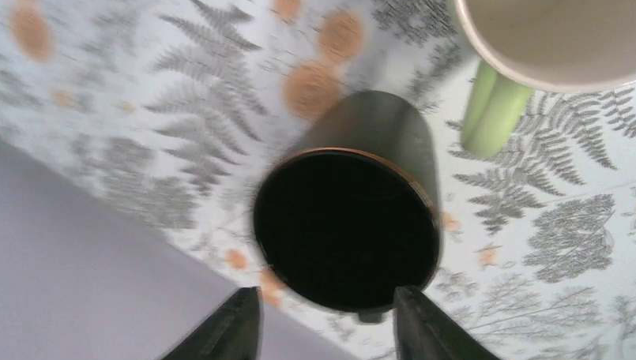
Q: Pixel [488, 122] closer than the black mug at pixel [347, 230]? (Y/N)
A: Y
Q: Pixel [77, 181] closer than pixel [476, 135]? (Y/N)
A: N
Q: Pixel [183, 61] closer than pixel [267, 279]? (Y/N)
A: Y
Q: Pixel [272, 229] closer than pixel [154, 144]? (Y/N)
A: Y
